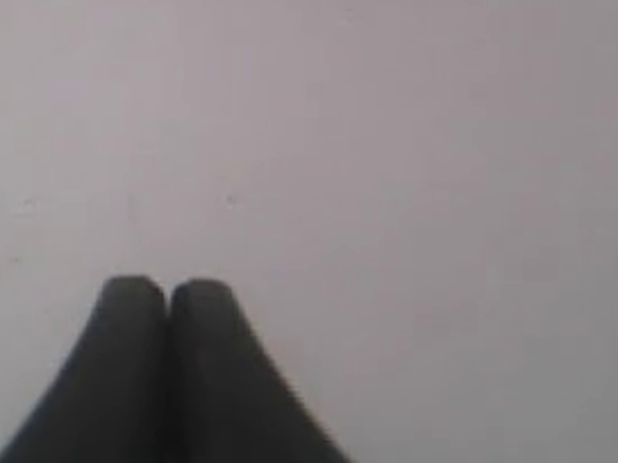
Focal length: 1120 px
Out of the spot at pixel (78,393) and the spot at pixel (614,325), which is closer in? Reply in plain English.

Of the two, the spot at pixel (78,393) and the spot at pixel (614,325), the one nearest the camera is the spot at pixel (78,393).

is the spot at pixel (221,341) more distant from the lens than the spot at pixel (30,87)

no

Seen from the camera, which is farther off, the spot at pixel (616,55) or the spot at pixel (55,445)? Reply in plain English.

Of the spot at pixel (616,55) and the spot at pixel (55,445), the one sitting further away is the spot at pixel (616,55).

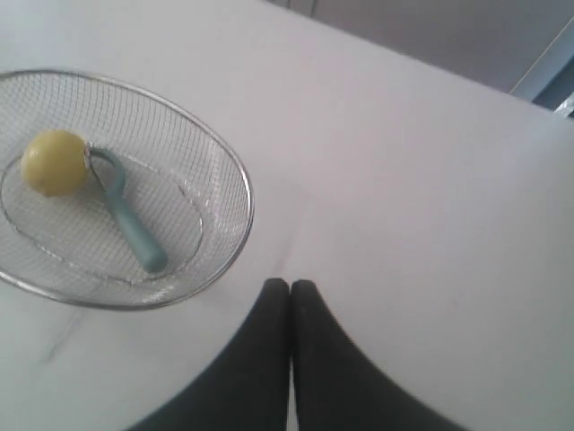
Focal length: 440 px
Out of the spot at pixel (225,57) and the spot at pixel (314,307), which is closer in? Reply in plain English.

Of the two, the spot at pixel (225,57) and the spot at pixel (314,307), the one nearest the camera is the spot at pixel (314,307).

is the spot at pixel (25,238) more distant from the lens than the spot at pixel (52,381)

yes

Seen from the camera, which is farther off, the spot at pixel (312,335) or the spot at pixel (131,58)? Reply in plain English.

Of the spot at pixel (312,335) and the spot at pixel (131,58), the one sitting further away is the spot at pixel (131,58).

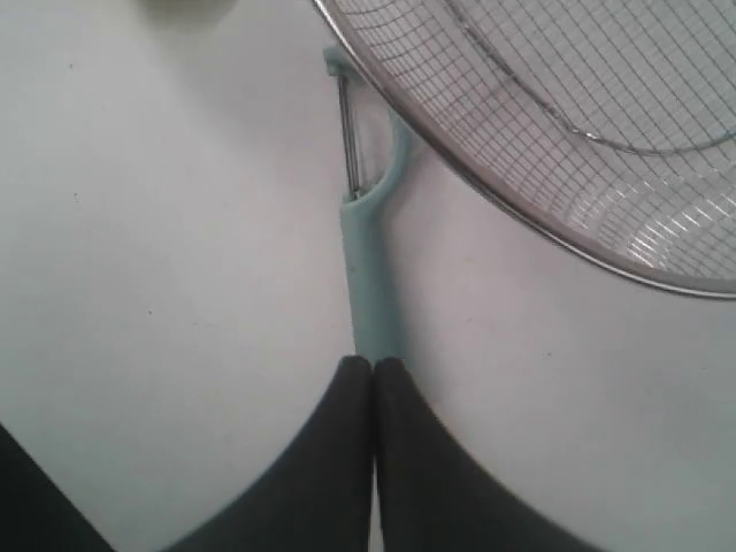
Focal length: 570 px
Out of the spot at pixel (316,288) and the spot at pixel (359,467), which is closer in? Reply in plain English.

Of the two, the spot at pixel (316,288) and the spot at pixel (359,467), the one nearest the camera is the spot at pixel (359,467).

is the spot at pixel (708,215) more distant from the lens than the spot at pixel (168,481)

no

